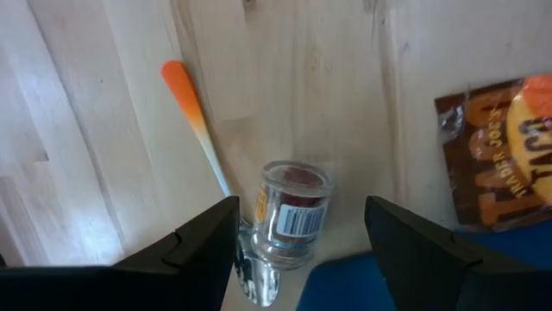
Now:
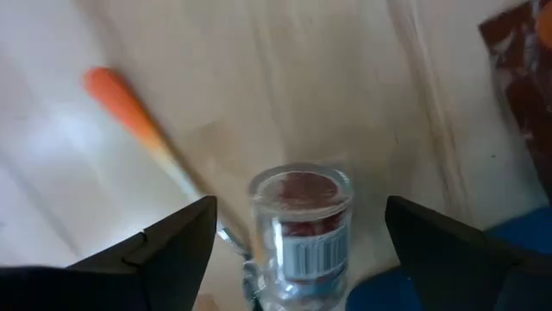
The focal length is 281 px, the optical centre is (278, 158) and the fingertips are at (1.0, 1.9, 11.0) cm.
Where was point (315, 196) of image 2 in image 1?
[307, 183]
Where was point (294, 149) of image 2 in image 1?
[298, 151]
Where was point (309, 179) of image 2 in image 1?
[304, 173]
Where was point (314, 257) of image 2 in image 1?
[298, 222]
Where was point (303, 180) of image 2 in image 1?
[300, 172]
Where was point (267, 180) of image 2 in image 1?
[275, 167]
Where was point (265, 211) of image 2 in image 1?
[271, 184]
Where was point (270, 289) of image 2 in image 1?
[260, 243]
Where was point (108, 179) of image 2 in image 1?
[153, 144]
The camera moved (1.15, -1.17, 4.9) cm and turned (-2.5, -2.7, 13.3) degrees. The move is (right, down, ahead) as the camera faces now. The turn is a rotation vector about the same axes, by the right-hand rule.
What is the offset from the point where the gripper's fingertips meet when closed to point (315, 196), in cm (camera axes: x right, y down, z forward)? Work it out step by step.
Match in image 1: (307, 183)
Lens distortion: small
With the camera's turn undone = (307, 183) rotated by (2.5, 2.7, -13.3) degrees = (324, 162)
Parallax in y = 162 - 196 = -34 px
Pixels from centre = 162 - 158 = 4 px
Depth = (focal length * move down - pixels from centre * move ahead) / parallax = (281 * (-1.17) - 4 * 4.9) / (-34) = (-328.77 - 19.6) / (-34) = -348.37 / (-34) = 10.2 cm
Right of the camera = (x - centre x) * depth / focal length = (315 - 278) * 10.2 / 281 = 1.3 cm
Down from the camera = (y - centre y) * depth / focal length = (196 - 158) * 10.2 / 281 = 1.4 cm
Offset = (right, down, depth) - fingertips = (1.3, 1.4, 10.2) - (1.0, 1.9, 11.0) = (0.3, -0.5, -0.8) cm
Is that point where the fingertips would close? yes
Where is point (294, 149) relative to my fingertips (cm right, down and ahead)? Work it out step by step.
Match in image 1: (298, 151)
Lens distortion: small
With the camera's turn undone = (298, 151) rotated by (2.5, 2.7, -13.3) degrees = (308, 133)
Parallax in y = 133 - 149 = -16 px
Pixels from centre = 133 - 158 = -25 px
Depth = (focal length * move down - pixels from centre * move ahead) / parallax = (281 * (-1.17) - (-25) * 4.9) / (-16) = (-328.77 - (-122.5)) / (-16) = -206.27 / (-16) = 12.9 cm
Right of the camera = (x - centre x) * depth / focal length = (294 - 278) * 12.9 / 281 = 0.7 cm
Down from the camera = (y - centre y) * depth / focal length = (149 - 158) * 12.9 / 281 = -0.4 cm
Offset = (right, down, depth) - fingertips = (0.7, -0.4, 12.9) - (1.0, 1.9, 11.0) = (-0.3, -2.3, 1.9) cm
Is that point where the fingertips would close? no
